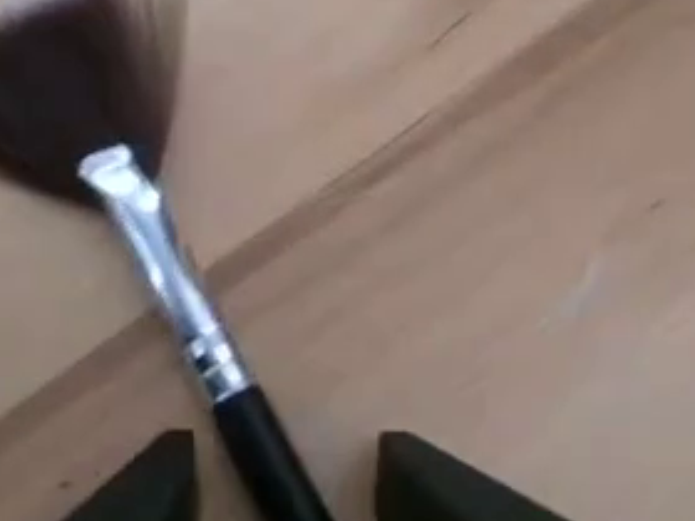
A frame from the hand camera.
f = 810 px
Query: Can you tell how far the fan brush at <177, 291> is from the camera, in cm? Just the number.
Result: 9.8
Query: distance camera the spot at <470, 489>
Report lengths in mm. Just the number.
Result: 86
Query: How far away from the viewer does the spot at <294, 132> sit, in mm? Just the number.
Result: 109
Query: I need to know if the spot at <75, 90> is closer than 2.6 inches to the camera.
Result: No
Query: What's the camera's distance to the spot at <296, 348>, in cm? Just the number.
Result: 10.1
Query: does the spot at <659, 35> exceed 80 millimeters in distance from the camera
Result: Yes
